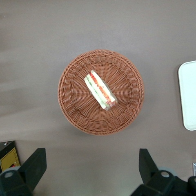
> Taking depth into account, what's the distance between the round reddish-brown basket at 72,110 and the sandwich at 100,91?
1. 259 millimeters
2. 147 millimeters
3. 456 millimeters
2.
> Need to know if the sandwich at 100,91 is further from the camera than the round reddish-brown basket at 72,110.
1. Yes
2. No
2.
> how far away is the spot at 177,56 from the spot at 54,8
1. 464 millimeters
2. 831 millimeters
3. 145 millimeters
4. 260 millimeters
1.
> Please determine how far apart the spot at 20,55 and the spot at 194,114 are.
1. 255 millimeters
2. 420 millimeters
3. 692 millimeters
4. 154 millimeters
3.
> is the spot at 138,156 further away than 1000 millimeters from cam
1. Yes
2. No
2.
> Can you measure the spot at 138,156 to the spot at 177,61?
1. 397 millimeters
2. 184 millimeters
1.
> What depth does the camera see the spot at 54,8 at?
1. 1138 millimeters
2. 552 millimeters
2.
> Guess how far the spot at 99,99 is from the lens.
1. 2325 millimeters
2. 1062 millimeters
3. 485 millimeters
3.
